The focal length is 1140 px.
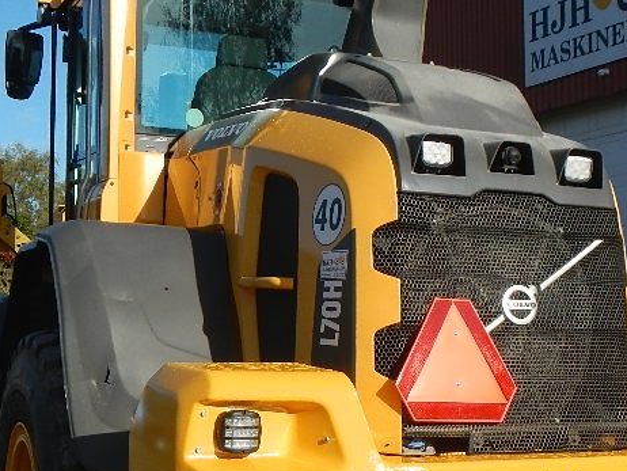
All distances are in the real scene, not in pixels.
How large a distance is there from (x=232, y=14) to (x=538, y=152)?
2.23 meters

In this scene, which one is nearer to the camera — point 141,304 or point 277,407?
point 277,407

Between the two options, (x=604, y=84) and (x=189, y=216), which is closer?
(x=189, y=216)

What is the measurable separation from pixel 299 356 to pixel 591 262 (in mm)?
1039

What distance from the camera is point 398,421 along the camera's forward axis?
3423mm

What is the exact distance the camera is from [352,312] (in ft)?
11.4

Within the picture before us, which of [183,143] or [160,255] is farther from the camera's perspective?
[183,143]

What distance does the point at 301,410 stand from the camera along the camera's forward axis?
3.12m

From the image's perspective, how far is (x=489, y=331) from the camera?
362 cm

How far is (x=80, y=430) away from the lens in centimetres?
359

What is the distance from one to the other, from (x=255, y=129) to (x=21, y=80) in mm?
2117

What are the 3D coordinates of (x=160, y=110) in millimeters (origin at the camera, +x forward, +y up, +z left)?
(5290, 567, 698)

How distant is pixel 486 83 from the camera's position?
4350 mm

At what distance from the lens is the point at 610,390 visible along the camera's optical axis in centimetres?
381

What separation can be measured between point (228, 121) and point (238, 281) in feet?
2.67

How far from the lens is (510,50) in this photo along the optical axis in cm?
1414

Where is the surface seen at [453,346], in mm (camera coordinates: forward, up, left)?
(3484, -342, -431)

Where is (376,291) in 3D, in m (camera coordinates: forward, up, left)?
(3.47, -0.17, -0.19)

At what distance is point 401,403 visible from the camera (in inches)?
135

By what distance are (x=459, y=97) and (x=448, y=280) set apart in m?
0.84

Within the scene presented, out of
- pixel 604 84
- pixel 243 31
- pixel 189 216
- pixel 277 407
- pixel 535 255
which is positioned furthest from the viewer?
pixel 604 84

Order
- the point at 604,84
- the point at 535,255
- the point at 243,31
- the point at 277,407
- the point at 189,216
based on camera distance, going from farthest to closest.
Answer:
the point at 604,84
the point at 243,31
the point at 189,216
the point at 535,255
the point at 277,407

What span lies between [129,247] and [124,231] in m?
0.10
